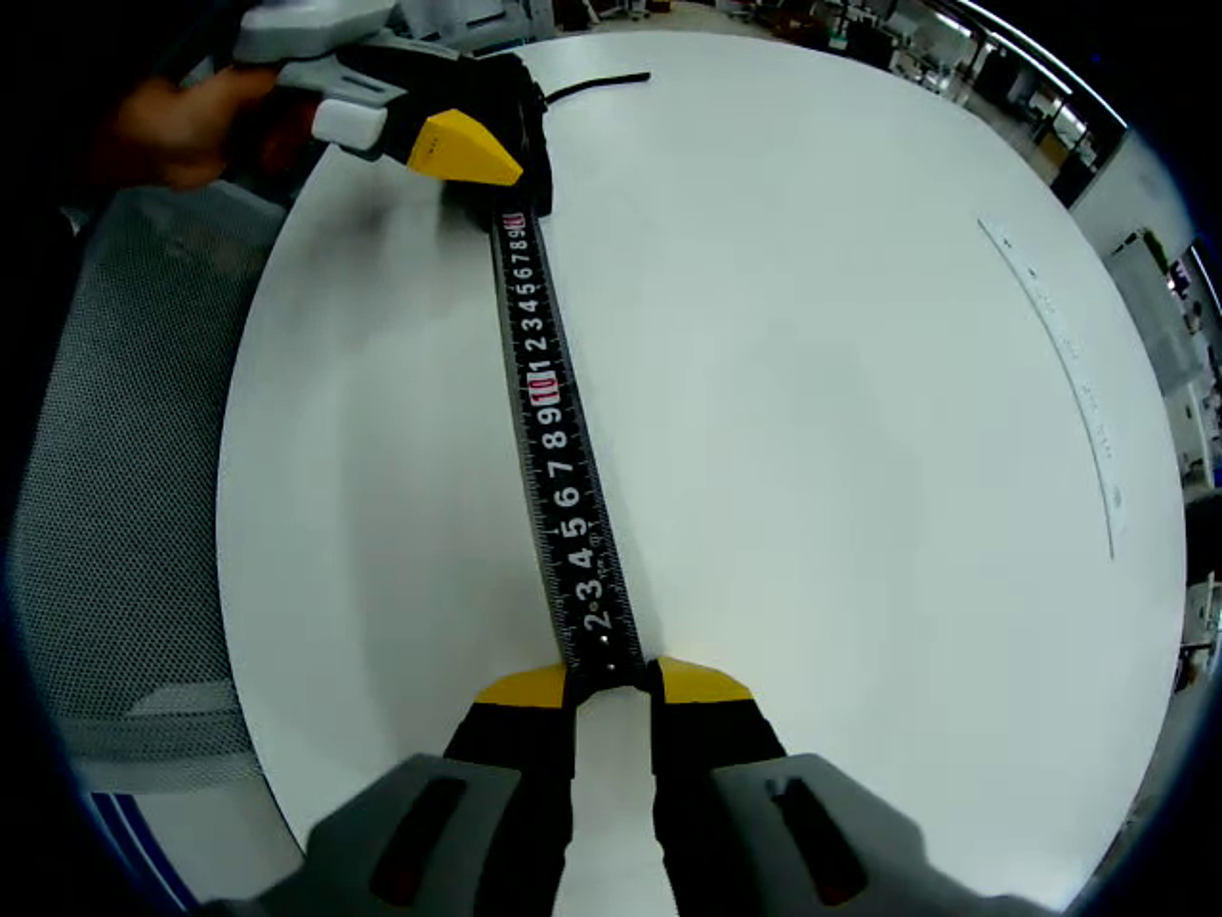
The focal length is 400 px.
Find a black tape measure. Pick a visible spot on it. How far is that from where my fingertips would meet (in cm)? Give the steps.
Where the fingertips would meet: at (628, 657), depth ≈ 12.5 cm
Black tape measure: at (575, 543), depth ≈ 11.7 cm
Ahead = object depth − fingertip depth = 11.7 − 12.5 = -0.8 cm
Right of the fingertips ≈ -1.6 cm
Down from the fingertips ≈ -4.1 cm
Straight-line distance = √(ahead² + right² + down²) = √((-0.8)² + (-1.6)² + (-4.1)²) = 4.5 cm
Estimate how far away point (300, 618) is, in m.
0.129
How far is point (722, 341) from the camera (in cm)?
15.1
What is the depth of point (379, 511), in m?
0.139
